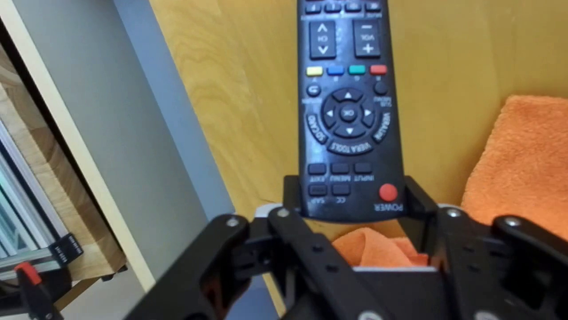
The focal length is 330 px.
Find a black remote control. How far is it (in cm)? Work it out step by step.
Pixel: (352, 172)
Edges: (298, 112), (397, 108)
Apparent span = sqrt((397 - 298)^2 + (112 - 108)^2) = 99 px
True span ≈ 4.7 cm
Distance = focal length * true span / apparent span = 330 * 4.7 / 99 = 15.7 cm
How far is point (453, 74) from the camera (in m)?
0.254
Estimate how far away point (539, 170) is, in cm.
23.2
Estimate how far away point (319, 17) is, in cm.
16.9
